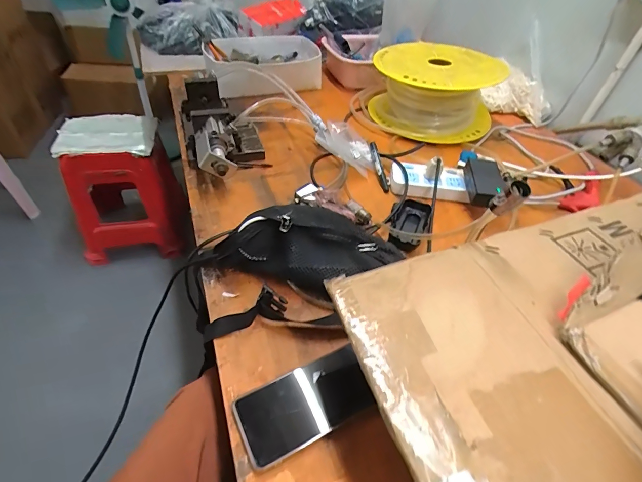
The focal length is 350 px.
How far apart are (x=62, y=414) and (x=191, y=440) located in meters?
1.650

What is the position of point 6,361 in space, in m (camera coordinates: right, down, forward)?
(-1.467, 0.562, 1.657)

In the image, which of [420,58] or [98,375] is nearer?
[420,58]

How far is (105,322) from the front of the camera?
1730mm

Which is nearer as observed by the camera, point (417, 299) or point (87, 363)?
point (417, 299)

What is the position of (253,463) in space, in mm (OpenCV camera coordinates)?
(-66, 218, 348)

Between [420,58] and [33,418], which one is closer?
[420,58]

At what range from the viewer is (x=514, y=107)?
0.979m

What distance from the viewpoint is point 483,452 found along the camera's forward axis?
0.792ft

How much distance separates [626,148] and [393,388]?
0.740m

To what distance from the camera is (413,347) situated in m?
0.299

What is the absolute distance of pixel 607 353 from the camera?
0.285m

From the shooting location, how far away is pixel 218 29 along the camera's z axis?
3.685 feet

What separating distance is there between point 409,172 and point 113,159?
1.064 metres

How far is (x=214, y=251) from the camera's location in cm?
49.7

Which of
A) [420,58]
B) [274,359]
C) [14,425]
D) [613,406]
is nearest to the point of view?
[613,406]

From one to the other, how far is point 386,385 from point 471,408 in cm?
6.3

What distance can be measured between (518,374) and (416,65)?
28.36 inches

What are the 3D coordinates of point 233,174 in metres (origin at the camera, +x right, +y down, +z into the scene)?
(-0.164, -0.124, 0.664)

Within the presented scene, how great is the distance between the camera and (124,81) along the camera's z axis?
7.499ft

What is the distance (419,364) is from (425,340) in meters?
0.023

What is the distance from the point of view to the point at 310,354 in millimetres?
436

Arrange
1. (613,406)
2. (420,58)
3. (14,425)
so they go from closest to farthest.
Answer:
(613,406), (420,58), (14,425)
